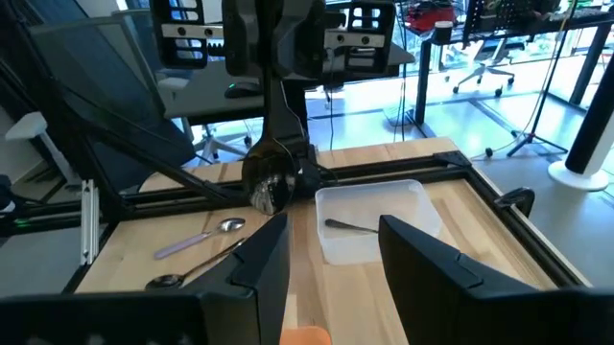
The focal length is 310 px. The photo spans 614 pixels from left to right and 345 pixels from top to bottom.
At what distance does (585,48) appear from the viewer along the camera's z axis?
127.54 inches

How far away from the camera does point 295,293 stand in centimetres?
46.0

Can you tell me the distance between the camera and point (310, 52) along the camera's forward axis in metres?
0.23

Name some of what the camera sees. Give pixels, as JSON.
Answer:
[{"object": "bowl", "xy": [270, 182]}]

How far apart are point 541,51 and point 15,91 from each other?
466.8 centimetres

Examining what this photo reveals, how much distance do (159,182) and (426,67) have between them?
229.0cm

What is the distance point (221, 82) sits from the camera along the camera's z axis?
3.776ft

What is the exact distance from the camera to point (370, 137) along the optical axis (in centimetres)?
256.0

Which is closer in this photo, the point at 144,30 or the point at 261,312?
the point at 261,312

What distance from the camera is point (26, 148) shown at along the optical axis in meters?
2.51

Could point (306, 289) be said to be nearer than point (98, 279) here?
Yes

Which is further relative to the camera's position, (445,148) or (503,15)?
(503,15)

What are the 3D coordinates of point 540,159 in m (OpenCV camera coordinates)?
(1.585, -0.086, 2.145)

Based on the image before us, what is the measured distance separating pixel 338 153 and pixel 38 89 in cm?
57.7

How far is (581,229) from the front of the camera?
1606 millimetres

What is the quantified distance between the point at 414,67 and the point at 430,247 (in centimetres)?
297.5

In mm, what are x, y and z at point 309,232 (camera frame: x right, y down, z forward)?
(-7, 109, 563)

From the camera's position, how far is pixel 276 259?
0.249 ft
